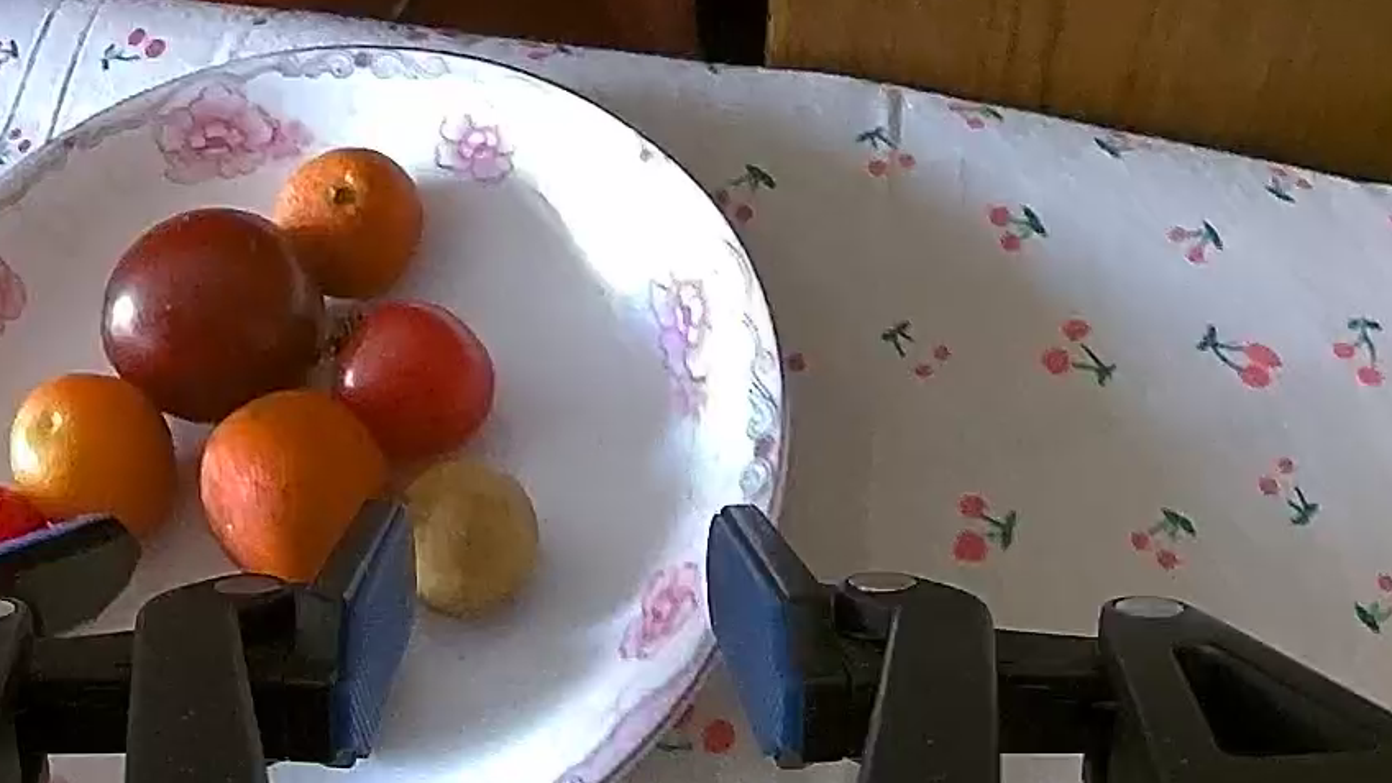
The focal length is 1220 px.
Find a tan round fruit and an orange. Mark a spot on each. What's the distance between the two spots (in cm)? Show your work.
Tan round fruit: pixel (470, 512), depth ≈ 19.6 cm
Orange: pixel (288, 468), depth ≈ 19.2 cm
Gap across the image ≈ 3.0 cm
Depth gap = 19.6 − 19.2 = 0.4 cm
Straight-line distance = √(gap across the image² + depth gap²) = √(3.0² + 0.4²) = 3.0 cm
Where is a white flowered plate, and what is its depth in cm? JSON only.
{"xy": [608, 283], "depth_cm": 23.8}
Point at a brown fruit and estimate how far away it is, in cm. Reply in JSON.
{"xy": [215, 306], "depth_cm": 21.2}
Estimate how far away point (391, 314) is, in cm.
21.9
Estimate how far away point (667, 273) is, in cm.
22.9
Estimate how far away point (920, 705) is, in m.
0.076
